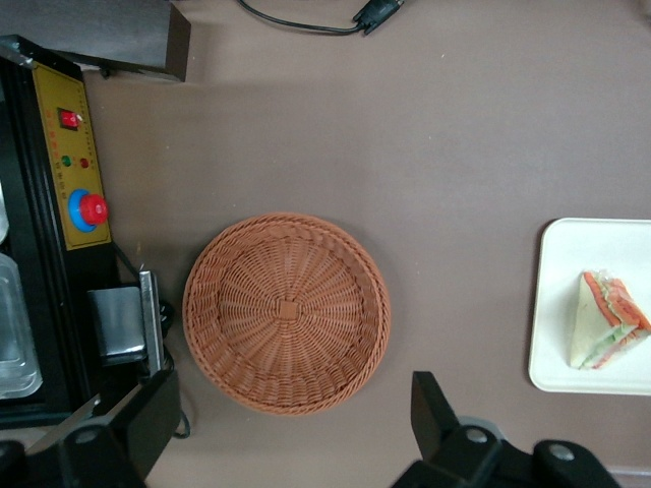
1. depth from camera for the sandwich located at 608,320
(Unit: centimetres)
50 cm.
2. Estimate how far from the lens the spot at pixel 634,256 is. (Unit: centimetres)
57 cm.
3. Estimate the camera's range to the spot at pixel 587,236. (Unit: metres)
0.57 m.
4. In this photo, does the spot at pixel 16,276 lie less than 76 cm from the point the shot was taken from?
Yep.
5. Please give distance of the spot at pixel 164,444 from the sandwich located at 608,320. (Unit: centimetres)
55 cm.
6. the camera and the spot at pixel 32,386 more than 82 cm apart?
Nope.
